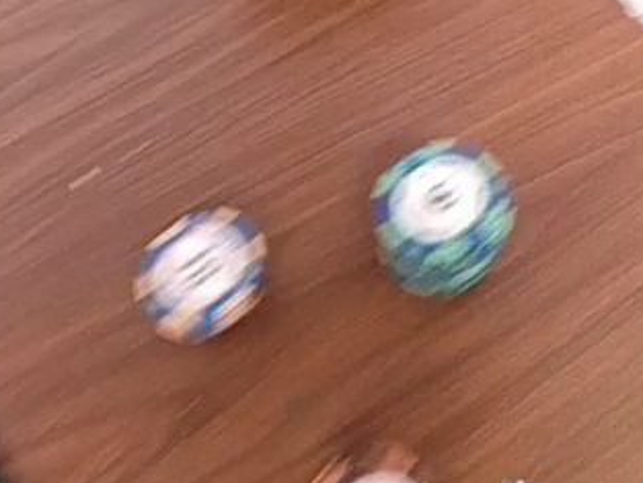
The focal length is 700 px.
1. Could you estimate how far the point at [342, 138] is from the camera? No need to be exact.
28cm
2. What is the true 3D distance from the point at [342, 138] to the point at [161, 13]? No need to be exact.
11cm
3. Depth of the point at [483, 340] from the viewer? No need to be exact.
24cm
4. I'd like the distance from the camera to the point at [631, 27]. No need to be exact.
28cm
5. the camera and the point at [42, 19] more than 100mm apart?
Yes
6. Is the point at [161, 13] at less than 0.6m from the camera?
Yes
